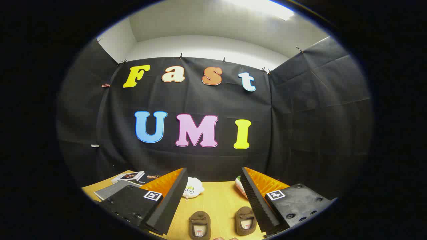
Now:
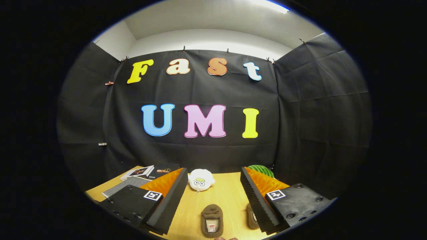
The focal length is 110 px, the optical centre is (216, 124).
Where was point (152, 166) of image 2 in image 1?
[143, 172]
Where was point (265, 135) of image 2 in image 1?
[256, 146]
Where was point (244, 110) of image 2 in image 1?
[236, 121]
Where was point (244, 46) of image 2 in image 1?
[241, 56]
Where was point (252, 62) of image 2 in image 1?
[247, 72]
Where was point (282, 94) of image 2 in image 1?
[275, 105]
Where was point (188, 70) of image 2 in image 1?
[183, 78]
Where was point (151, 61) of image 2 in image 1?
[148, 66]
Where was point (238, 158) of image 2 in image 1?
[228, 168]
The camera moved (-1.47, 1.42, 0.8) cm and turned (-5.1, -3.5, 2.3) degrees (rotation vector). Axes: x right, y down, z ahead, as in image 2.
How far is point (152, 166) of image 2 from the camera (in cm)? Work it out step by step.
Match in image 1: (143, 172)
Lens distortion: too large to triangulate
Depth by eye ≈ 61.9 cm
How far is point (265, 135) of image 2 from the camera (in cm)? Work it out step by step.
Match in image 1: (256, 146)
Lens distortion: too large to triangulate
Depth by eye ≈ 103.6 cm
